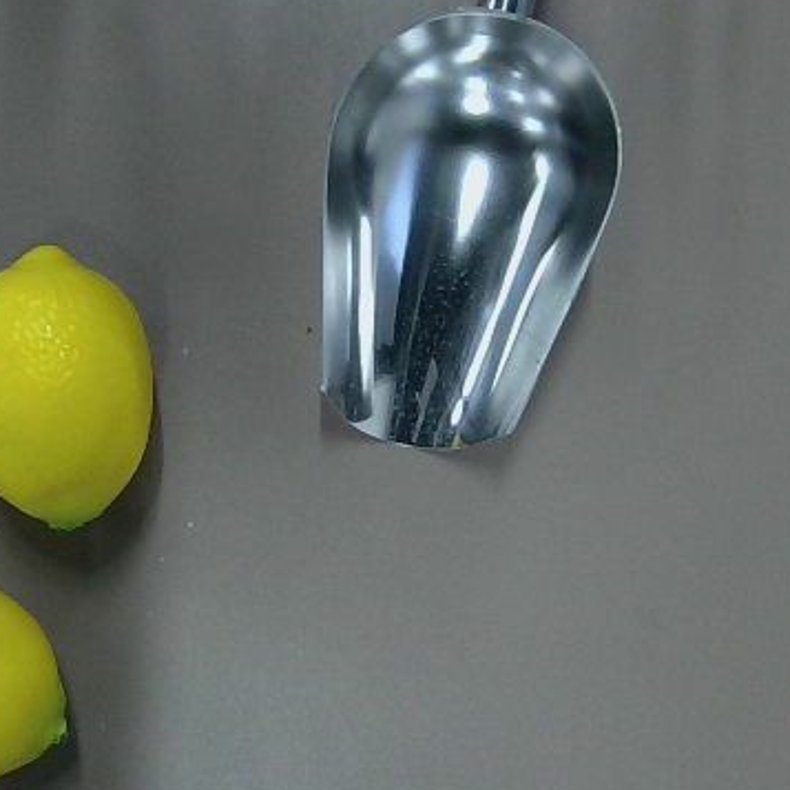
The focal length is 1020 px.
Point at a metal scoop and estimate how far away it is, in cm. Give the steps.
Pixel: (470, 251)
Opposite edges: (329, 156), (618, 174)
Apparent size = √((618 − 329)² + (174 − 156)²) = 290 px
Physical size ≈ 9.7 cm
Depth = focal length × physical size / apparent size = 1020 × 9.7 / 290 = 34.1 cm
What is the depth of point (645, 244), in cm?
37.9
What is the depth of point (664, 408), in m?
0.378
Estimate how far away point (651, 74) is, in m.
0.381
